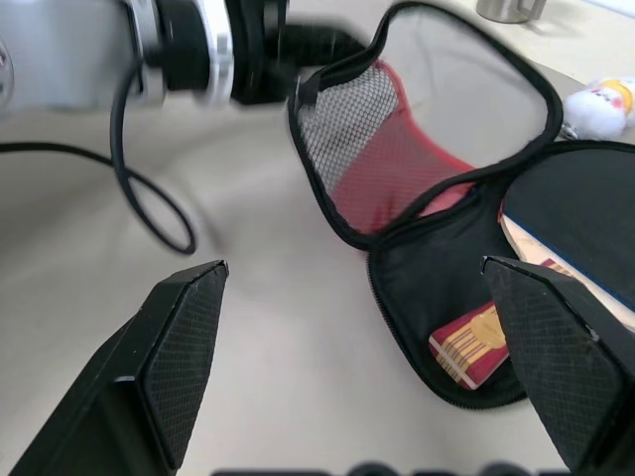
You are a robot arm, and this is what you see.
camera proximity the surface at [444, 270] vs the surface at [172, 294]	The surface at [172, 294]
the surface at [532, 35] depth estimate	489 millimetres
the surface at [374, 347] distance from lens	225 millimetres
